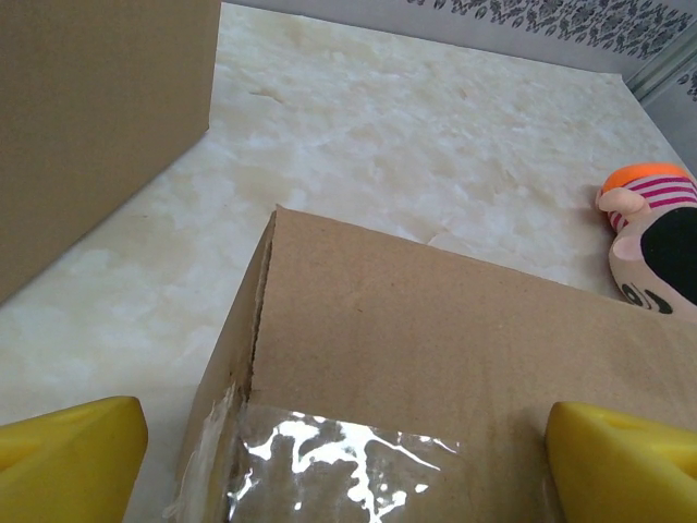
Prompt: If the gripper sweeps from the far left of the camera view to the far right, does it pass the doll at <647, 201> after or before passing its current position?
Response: after

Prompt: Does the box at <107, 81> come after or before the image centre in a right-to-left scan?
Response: after

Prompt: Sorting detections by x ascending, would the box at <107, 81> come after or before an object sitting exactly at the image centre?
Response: before

